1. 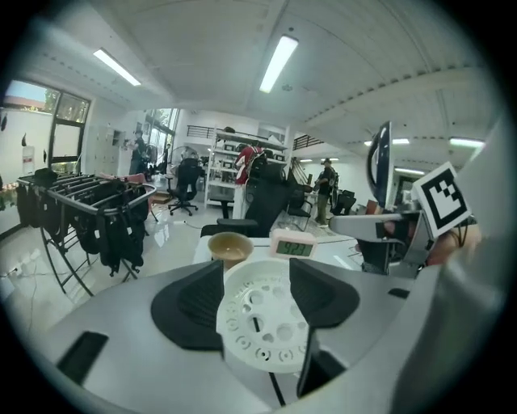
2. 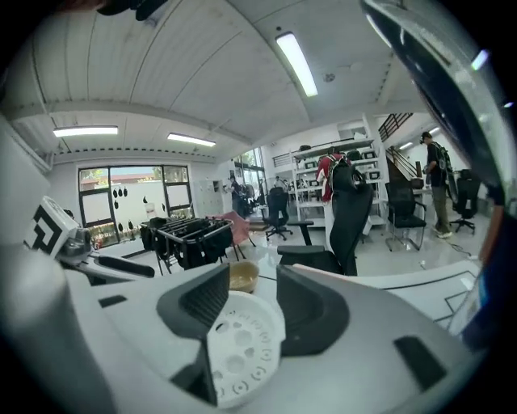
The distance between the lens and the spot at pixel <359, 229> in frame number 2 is 1.7 feet.
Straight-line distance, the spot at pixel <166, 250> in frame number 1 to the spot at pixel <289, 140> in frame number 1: 12.6 feet.
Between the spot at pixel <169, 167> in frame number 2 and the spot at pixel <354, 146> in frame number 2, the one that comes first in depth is the spot at pixel <354, 146> in frame number 2.
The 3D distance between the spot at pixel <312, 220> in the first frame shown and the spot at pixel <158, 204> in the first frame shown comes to 13.4 feet.
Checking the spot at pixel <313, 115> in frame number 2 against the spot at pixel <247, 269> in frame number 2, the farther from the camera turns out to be the spot at pixel <313, 115> in frame number 2.
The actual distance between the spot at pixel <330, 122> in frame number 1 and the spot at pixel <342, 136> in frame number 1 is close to 3.4 feet.
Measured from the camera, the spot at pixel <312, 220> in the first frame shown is 11.1 feet away.
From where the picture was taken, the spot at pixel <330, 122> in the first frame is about 9.1 feet away.
